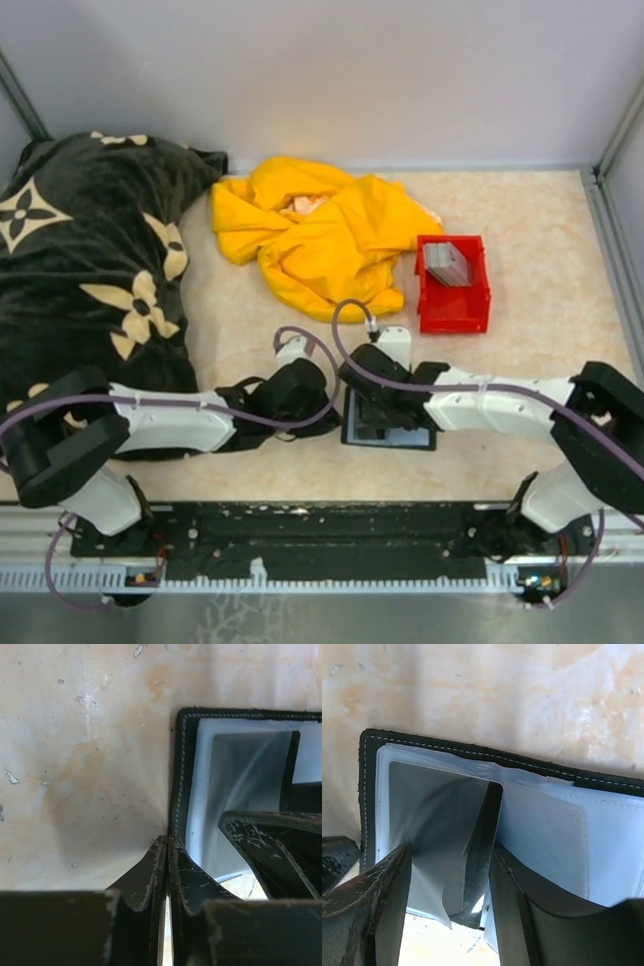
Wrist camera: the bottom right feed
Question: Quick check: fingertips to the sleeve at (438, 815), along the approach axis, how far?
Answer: About 0.8 cm

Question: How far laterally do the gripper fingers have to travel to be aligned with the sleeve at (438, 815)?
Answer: Left 0.5 cm

